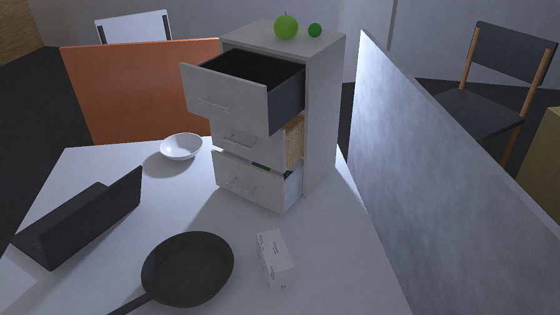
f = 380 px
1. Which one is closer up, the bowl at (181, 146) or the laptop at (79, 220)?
The laptop, by the look of it.
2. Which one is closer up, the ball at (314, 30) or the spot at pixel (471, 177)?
The spot at pixel (471, 177), by the look of it.
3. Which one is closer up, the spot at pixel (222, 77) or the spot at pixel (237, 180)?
The spot at pixel (222, 77), by the look of it.
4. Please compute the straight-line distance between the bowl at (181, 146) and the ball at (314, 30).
Just about 73.2 centimeters.
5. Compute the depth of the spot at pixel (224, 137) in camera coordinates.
111.5 centimeters, roughly.
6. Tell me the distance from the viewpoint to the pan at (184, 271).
Maybe 102.9 centimeters.
